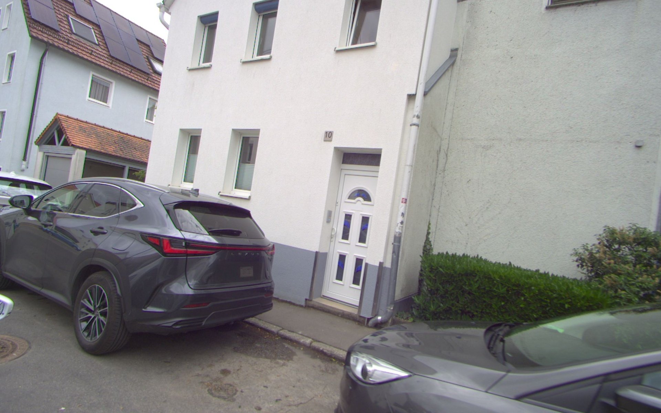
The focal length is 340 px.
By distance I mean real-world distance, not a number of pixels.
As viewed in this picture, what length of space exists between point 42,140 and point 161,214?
49.6 feet

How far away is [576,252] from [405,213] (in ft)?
8.25

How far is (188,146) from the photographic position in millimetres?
7685

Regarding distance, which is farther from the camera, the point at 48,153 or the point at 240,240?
the point at 48,153

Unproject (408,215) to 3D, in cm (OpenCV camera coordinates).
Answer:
(108, -1, 484)

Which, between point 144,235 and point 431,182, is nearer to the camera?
point 144,235

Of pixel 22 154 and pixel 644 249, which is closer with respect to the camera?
pixel 644 249

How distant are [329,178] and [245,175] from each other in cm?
228

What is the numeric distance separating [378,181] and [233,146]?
10.2ft

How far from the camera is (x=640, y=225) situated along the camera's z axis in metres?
4.27

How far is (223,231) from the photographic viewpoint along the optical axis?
134 inches

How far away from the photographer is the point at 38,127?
1589 centimetres

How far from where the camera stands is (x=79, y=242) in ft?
11.3

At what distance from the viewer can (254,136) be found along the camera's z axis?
6.61m

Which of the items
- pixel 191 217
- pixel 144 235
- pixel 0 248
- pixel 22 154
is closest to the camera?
pixel 144 235

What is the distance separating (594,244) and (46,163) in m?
18.0

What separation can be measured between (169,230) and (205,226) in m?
0.38

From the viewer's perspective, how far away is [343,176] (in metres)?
5.71

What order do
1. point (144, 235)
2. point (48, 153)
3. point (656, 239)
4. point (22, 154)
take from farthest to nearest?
point (22, 154)
point (48, 153)
point (656, 239)
point (144, 235)

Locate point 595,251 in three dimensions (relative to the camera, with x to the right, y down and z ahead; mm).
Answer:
(3229, 418, 4159)

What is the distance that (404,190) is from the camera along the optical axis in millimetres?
4760

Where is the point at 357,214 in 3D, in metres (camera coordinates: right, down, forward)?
(0.41, -0.02, 5.52)

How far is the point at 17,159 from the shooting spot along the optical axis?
50.5ft
